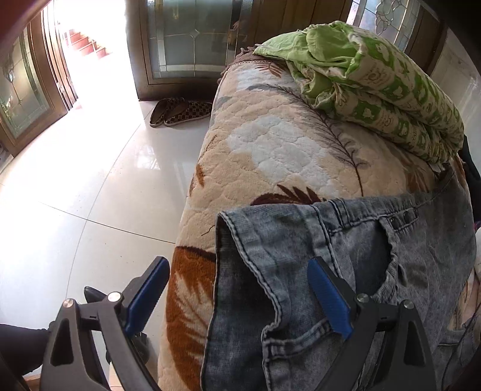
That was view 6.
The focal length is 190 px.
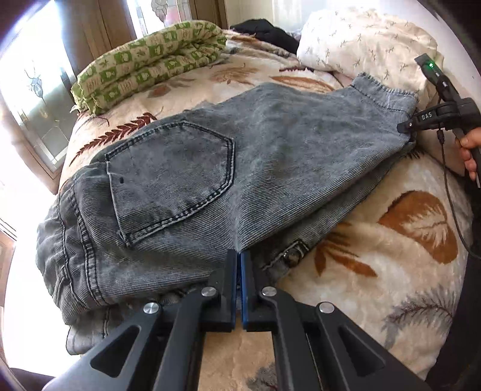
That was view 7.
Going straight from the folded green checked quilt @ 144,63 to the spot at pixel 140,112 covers 0.19 meters.
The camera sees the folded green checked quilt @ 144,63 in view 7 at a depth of 0.32 meters.
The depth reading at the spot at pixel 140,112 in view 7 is 0.29 meters.
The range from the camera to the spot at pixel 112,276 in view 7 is 0.10 meters.
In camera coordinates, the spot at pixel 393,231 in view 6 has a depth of 0.12 meters.
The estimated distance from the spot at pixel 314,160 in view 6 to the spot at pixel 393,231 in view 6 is 0.11 meters.
